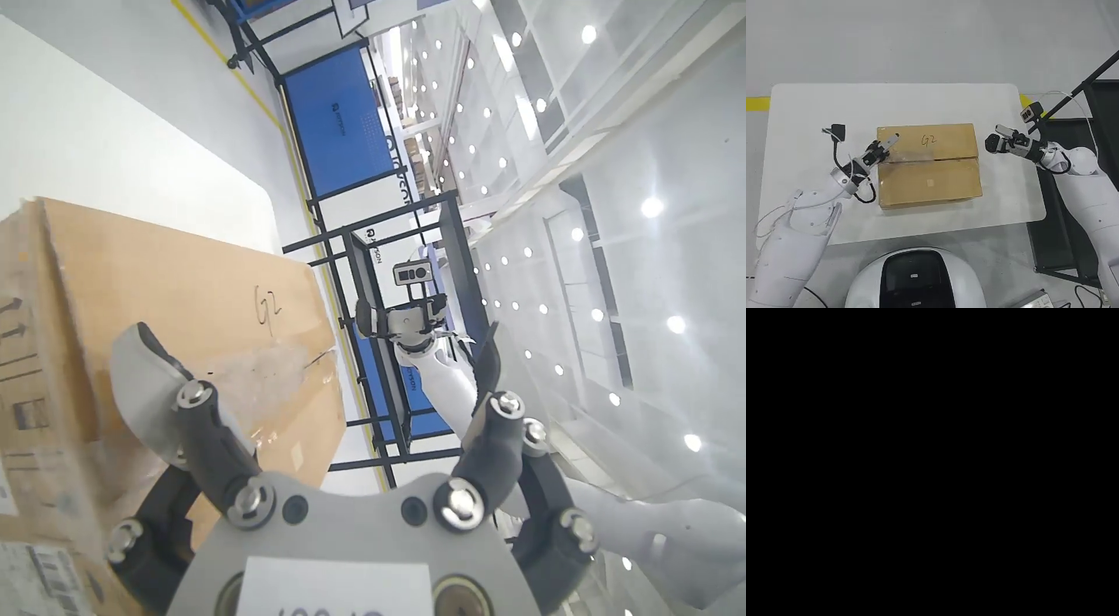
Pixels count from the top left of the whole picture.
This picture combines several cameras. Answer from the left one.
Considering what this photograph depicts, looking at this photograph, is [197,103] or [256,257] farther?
[197,103]

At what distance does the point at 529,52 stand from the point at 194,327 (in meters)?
5.599

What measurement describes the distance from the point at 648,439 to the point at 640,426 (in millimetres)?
191

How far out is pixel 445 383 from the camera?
51.5cm

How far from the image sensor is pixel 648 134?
3248 mm

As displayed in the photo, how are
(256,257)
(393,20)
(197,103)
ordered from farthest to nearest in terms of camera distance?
(393,20)
(197,103)
(256,257)

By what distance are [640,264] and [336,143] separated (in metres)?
4.458

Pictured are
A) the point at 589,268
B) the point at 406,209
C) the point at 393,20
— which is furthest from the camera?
the point at 589,268

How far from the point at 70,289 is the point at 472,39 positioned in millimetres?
5704

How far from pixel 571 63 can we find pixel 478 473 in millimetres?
5390

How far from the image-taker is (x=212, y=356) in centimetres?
16.2

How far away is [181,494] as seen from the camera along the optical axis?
7.8 cm

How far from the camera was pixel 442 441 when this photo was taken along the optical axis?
3159mm

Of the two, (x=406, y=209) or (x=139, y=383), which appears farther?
(x=406, y=209)

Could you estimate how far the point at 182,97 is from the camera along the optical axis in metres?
1.437

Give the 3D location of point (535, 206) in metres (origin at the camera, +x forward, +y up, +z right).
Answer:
(5.059, 1.979, 3.314)

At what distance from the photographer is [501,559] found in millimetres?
49

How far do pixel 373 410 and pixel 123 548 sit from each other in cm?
331.9

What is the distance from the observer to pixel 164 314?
5.39 inches

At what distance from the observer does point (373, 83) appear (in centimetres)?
291.4

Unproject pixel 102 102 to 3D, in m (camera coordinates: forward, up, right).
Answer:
(0.296, 0.247, -0.297)

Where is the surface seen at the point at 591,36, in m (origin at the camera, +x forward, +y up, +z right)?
(3.041, 3.450, 2.929)
